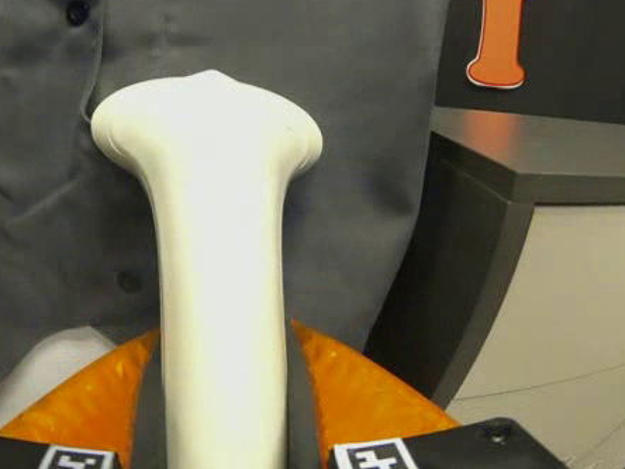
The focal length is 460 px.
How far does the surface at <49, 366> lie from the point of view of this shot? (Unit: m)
0.281 m
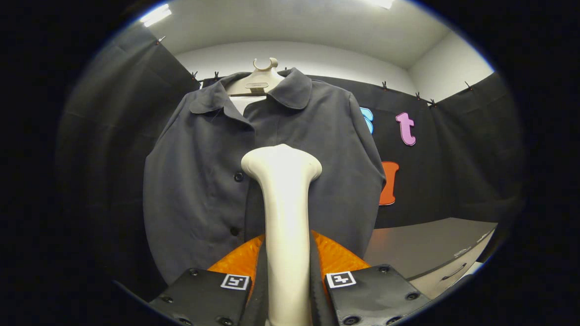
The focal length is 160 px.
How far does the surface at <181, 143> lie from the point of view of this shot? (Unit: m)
0.252 m
